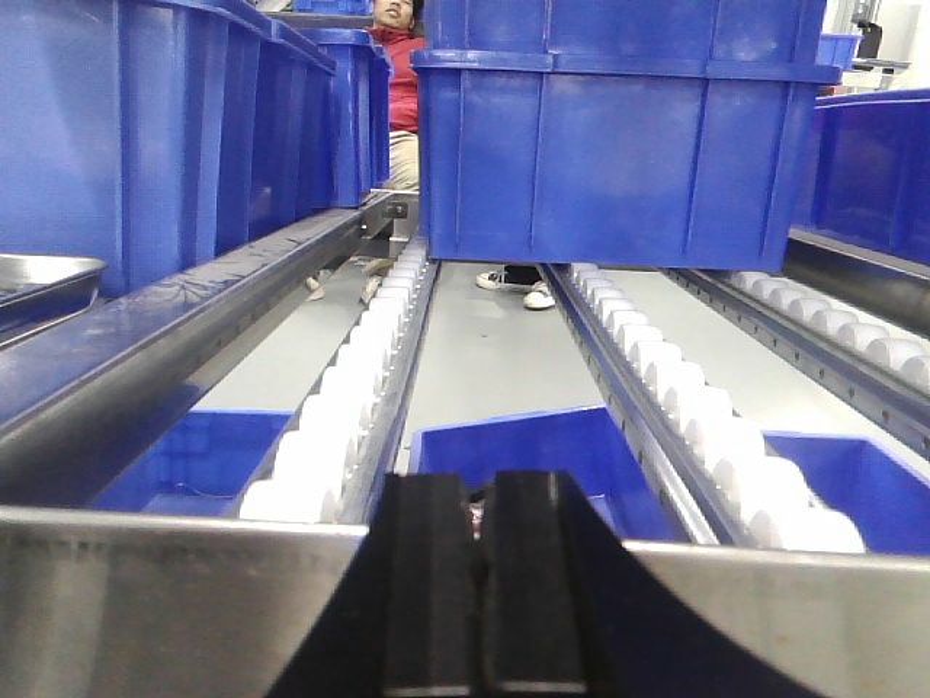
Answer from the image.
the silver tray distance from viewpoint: 34.1 cm.
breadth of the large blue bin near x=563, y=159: 17.6 cm.
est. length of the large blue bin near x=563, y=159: 32.0 cm.
